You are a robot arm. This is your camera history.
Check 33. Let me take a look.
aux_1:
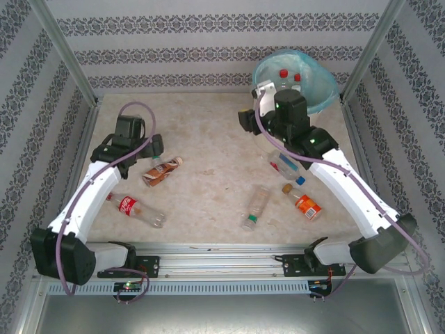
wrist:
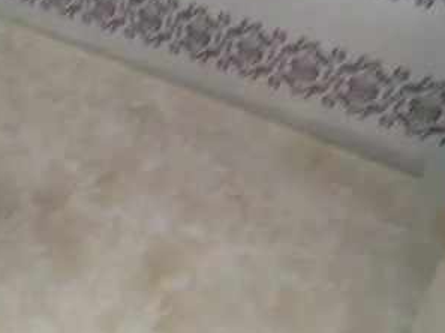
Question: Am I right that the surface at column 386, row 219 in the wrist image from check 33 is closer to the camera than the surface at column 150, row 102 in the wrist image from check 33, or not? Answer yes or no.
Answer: yes

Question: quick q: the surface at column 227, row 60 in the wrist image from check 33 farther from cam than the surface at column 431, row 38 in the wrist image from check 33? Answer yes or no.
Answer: yes

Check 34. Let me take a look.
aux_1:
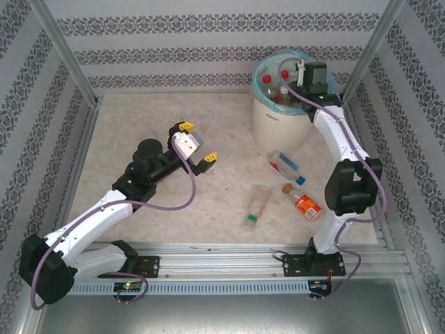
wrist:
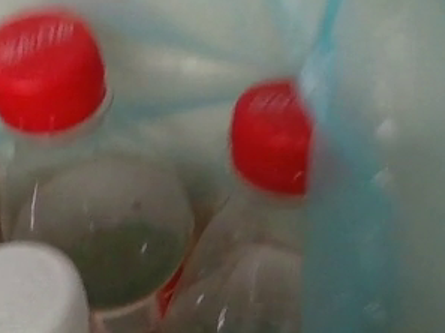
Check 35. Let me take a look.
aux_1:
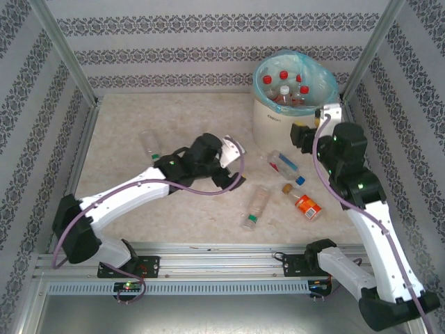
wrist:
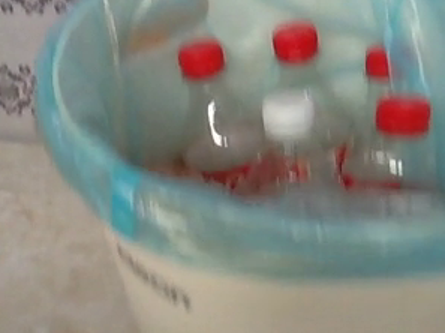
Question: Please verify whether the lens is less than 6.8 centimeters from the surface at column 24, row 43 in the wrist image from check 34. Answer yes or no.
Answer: no

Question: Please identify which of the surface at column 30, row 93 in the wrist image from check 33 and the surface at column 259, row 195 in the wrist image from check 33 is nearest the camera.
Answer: the surface at column 259, row 195 in the wrist image from check 33

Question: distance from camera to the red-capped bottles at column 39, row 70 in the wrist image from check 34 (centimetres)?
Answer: 13.7 centimeters

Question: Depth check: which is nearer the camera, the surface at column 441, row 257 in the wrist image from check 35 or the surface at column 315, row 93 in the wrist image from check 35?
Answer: the surface at column 441, row 257 in the wrist image from check 35

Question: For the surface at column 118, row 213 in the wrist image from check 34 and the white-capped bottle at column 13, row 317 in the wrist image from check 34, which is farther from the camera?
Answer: the surface at column 118, row 213 in the wrist image from check 34

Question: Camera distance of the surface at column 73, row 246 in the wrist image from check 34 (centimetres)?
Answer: 17.1 centimeters

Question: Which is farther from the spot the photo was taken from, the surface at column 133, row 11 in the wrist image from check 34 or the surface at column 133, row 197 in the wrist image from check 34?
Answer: the surface at column 133, row 197 in the wrist image from check 34

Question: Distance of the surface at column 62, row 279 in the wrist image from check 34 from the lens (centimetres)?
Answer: 12.9 centimeters

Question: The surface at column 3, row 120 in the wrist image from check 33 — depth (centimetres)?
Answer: 62.9 centimeters

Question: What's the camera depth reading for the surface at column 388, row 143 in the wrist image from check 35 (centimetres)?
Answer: 34.8 centimeters

